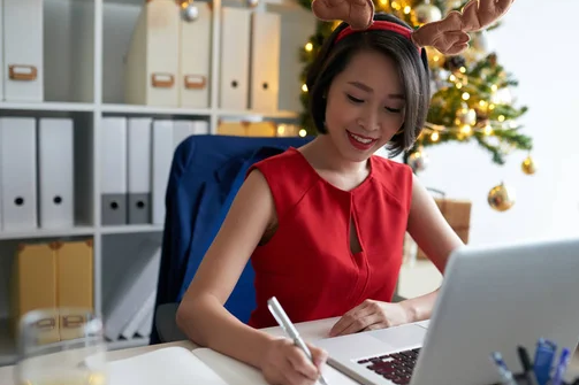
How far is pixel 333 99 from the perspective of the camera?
4.12ft

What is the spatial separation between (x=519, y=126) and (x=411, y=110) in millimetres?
1488

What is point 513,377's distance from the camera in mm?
613

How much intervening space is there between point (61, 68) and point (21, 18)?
38 centimetres

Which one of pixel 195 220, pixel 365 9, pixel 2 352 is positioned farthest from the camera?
pixel 2 352

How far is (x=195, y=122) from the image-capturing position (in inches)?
97.8

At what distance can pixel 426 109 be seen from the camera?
1.30m

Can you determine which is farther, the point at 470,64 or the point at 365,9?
the point at 470,64

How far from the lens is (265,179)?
1.27 m

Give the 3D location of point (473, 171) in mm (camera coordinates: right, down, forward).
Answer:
(1043, -117, 3668)

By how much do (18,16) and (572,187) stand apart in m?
3.30

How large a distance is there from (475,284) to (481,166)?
315 centimetres

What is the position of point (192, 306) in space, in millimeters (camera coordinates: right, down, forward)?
(-157, 185, 1063)

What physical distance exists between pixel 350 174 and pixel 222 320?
514 mm

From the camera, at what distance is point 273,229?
4.31 ft

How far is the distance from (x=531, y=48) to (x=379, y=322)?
3161mm

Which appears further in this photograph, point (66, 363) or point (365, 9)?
point (365, 9)

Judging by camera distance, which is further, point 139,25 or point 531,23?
point 531,23

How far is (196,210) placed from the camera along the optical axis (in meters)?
1.53

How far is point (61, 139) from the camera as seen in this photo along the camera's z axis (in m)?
2.29

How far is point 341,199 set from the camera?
1.32 m

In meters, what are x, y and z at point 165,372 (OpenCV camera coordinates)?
(-0.15, 0.22, 0.81)

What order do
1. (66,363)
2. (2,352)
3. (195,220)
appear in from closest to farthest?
(66,363) < (195,220) < (2,352)
